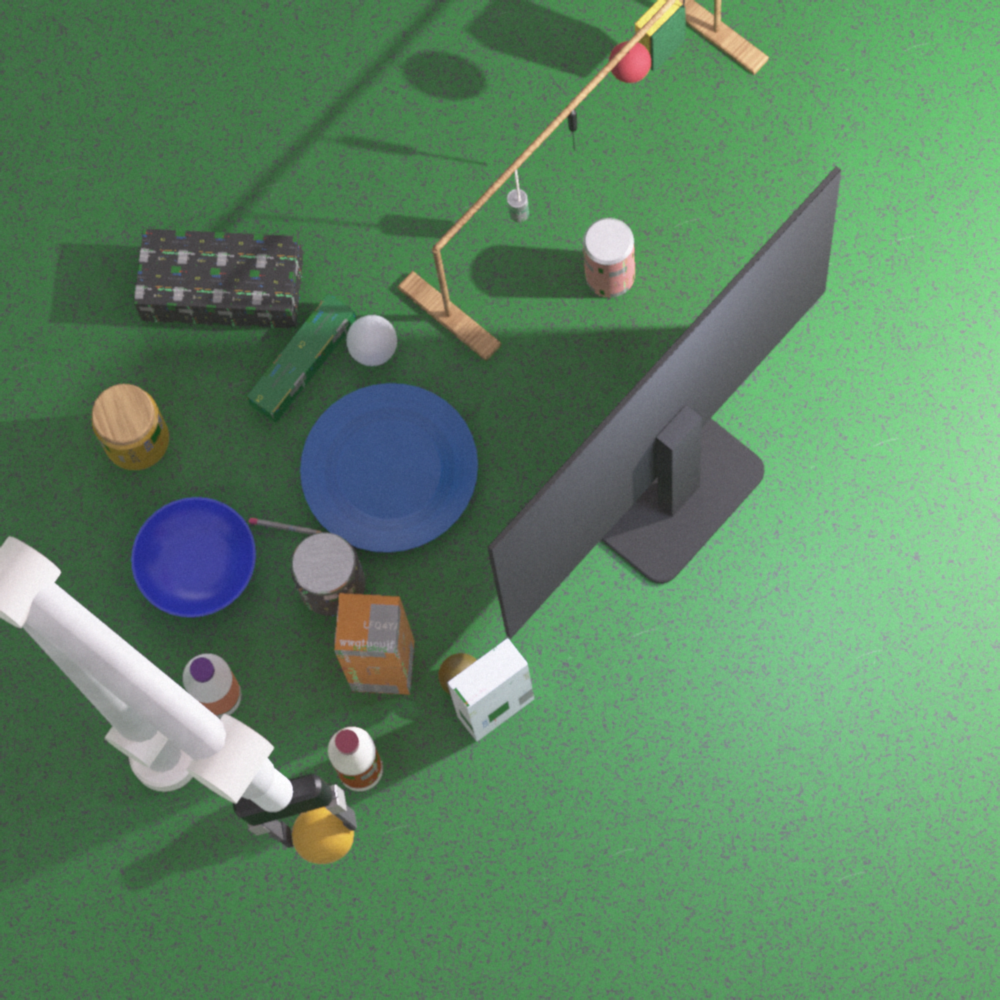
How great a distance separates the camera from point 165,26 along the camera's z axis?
3.99m

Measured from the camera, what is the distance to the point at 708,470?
3.73m

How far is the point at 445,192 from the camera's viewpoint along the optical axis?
3.89m

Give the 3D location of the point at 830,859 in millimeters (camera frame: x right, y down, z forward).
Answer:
(414, 450, 3578)

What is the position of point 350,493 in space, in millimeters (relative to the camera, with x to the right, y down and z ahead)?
(-197, -9, 3759)

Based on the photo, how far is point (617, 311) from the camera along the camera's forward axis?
3.82 m

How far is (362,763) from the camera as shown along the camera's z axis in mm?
3530

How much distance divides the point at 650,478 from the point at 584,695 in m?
0.30

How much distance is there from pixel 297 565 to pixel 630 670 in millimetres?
448

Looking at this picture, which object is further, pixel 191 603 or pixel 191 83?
pixel 191 83

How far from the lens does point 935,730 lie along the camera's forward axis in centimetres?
362.0

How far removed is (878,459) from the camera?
373.6cm

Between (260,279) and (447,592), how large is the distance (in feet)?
1.61

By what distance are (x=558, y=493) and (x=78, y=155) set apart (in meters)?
1.04

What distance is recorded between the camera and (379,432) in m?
3.78

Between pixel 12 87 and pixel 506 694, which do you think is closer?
pixel 506 694

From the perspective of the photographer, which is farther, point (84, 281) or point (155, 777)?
point (84, 281)

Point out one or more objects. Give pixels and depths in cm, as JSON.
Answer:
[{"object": "jar", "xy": [130, 427], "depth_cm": 369.3}, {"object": "bottle", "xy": [212, 684], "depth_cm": 357.5}]
